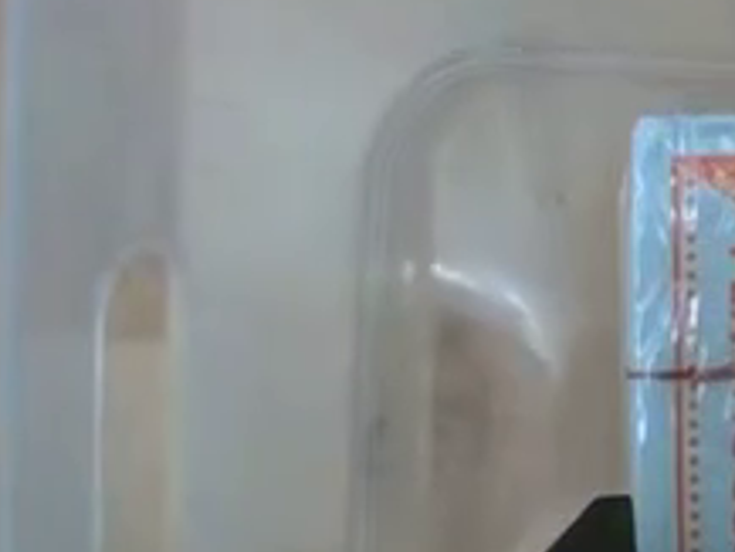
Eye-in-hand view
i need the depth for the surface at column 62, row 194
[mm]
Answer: I'd say 197 millimeters.
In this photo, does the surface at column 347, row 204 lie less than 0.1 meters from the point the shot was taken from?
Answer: no
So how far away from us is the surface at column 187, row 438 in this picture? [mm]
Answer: 194 millimeters.
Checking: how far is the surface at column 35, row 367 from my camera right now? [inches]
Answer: It's roughly 7.9 inches from the lens.
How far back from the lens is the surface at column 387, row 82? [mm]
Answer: Depth: 182 millimeters.
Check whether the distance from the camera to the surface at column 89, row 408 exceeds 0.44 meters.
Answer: no
